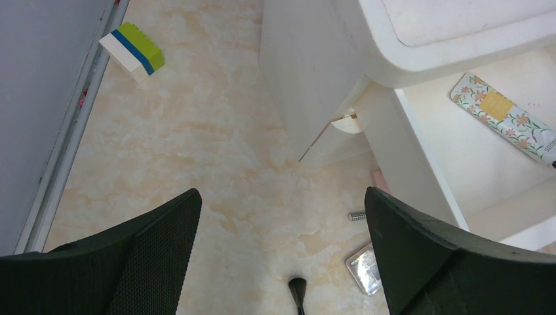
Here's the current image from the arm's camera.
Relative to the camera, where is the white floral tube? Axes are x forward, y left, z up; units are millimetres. (246, -219, 19)
